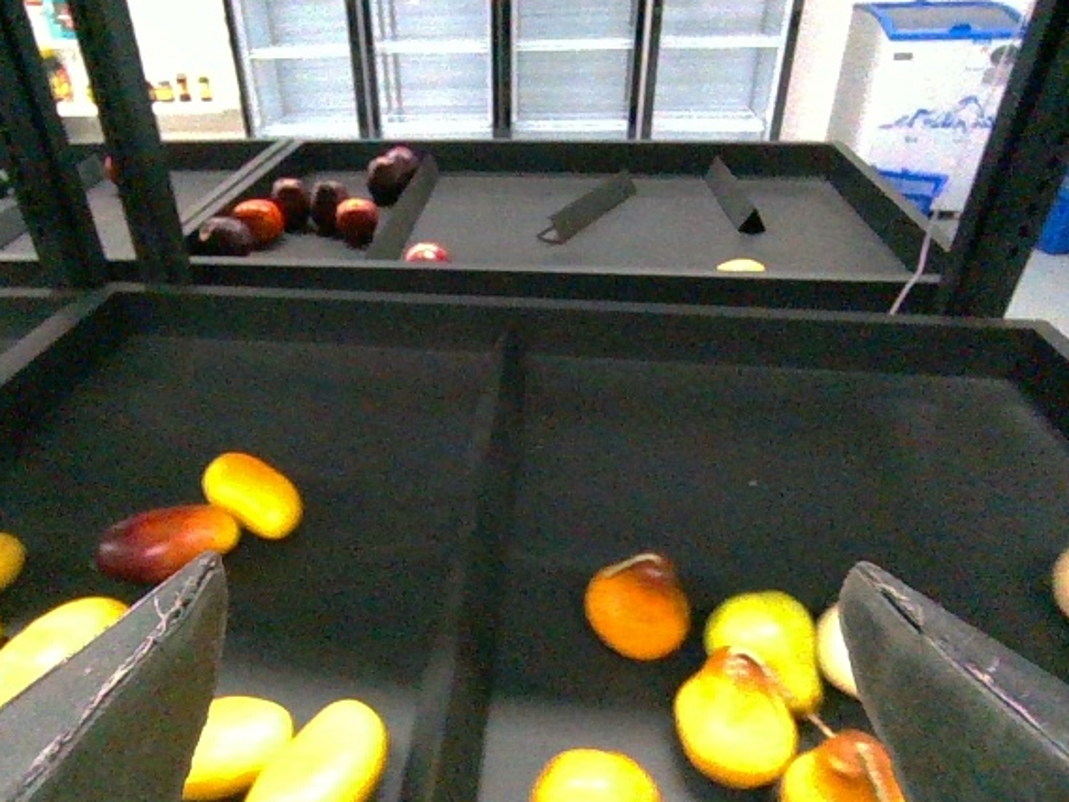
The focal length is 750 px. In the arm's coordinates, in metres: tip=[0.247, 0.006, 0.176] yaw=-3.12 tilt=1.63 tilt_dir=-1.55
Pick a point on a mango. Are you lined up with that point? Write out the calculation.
Mango: at (313, 778)
Going straight down, the gripper lands: below the picture
Offset right in the picture ~ -0.114 m
Offset up in the picture ~ 0.228 m
Picture right, in the arm's axes = (cos(yaw), sin(yaw)) = (cos(-3.12), sin(-3.12)) = (-1.000, -0.022)
Picture up, in the arm's axes = (-sin(yaw), cos(yaw)) = (0.022, -1.000)
Move = offset right * picture right + offset up * picture up = -0.114 * (-1.000, -0.022) + 0.228 * (0.022, -1.000) = (0.119, -0.225) m
Target = tip + move = (0.247, 0.006) + (0.119, -0.225) = (0.366, -0.219) m
Length of the move = sqrt(0.119**2 + (-0.225)**2) = 0.255 m
Lined up (within 0.02 m)? 0.255 >= 0.02, so no
